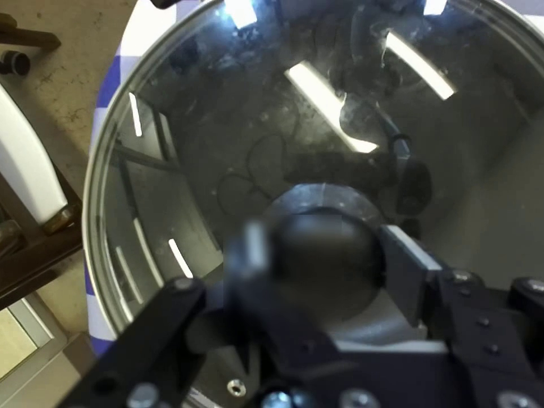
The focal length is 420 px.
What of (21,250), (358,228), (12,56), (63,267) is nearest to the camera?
(358,228)

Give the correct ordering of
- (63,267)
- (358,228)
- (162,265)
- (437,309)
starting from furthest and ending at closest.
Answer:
(63,267) → (162,265) → (358,228) → (437,309)

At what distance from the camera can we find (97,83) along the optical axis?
41.82 inches

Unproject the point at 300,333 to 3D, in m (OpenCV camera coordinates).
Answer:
(0.006, 0.029, 0.093)

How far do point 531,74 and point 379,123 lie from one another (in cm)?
6.7

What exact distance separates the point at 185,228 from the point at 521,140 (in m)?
0.172

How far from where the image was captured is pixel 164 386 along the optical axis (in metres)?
0.093

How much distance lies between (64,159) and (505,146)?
1.156 metres

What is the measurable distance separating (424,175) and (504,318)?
11.9 centimetres

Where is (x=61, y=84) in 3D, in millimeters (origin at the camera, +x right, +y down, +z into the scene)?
(-559, -319, 1071)

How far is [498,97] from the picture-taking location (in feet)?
0.664

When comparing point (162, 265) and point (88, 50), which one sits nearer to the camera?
point (162, 265)

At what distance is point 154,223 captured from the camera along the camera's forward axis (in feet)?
0.744

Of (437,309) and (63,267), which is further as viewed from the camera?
(63,267)

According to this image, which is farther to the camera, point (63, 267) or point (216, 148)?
point (63, 267)

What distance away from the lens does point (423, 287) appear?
12.9 cm

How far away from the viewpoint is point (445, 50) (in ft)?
0.663

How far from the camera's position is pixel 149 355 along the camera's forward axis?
3.58 inches

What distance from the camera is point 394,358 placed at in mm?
96

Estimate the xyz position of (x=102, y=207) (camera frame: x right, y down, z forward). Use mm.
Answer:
(-92, 2, 220)

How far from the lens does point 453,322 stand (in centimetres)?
9.9

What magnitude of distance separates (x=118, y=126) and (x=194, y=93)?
4.4cm

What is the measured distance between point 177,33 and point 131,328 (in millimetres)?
161
